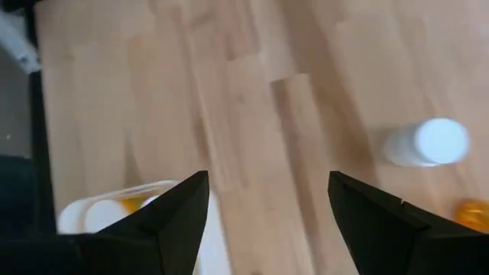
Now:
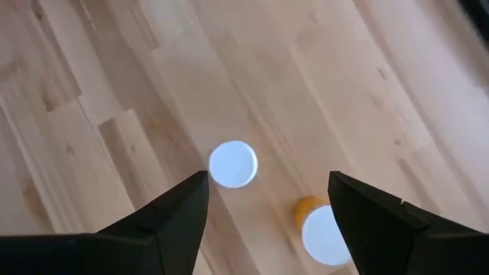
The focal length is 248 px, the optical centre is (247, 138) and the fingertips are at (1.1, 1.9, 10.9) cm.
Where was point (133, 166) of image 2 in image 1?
[296, 126]
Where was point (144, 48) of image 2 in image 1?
[329, 19]
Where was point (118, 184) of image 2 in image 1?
[278, 139]
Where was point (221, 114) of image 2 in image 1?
[395, 96]
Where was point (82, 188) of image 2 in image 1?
[244, 135]
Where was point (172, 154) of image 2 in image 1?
[336, 123]
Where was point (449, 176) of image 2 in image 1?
out of view
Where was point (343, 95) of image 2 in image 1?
out of view
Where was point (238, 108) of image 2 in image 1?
[414, 92]
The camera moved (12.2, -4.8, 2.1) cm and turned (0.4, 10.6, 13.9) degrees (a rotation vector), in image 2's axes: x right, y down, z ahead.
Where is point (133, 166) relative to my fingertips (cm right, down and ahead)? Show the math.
In image 1: (296, 126)
Lens distortion: small
Without the rotation = (296, 126) rotated by (-0.4, -10.6, -13.9) degrees = (246, 122)
Parallax in x = 246 - 133 = 113 px
Pixels from centre = 246 - 247 = -1 px
Depth = (focal length * move right - pixels from centre * move ahead) / parallax = (248 * 12.2 - (-1) * 2.1) / 113 = (3025.6 - (-2.1)) / 113 = 3027.7 / 113 = 26.8 cm
Right of the camera: about -12.5 cm
Down from the camera: about 3.1 cm
Offset = (right, down, depth) - fingertips = (-12.5, 3.1, 26.8) - (1.1, 1.9, 10.9) = (-13.6, 1.2, 15.9) cm
Between the fingers? no
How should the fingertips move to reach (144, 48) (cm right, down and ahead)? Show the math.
In image 1: (329, 19)
Lens distortion: small
Without the rotation = (329, 19) rotated by (-0.4, -10.6, -13.9) degrees = (252, 15)
Parallax in x = 252 - 144 = 108 px
Pixels from centre = 252 - 247 = 5 px
Depth = (focal length * move right - pixels from centre * move ahead) / parallax = (248 * 12.2 - 5 * 2.1) / 108 = (3025.6 - 10.5) / 108 = 3015.1 / 108 = 27.9 cm
Right of the camera: about -11.9 cm
Down from the camera: about -10.3 cm
Offset = (right, down, depth) - fingertips = (-11.9, -10.3, 27.9) - (1.1, 1.9, 10.9) = (-13.0, -12.2, 17.0) cm
Between the fingers? no
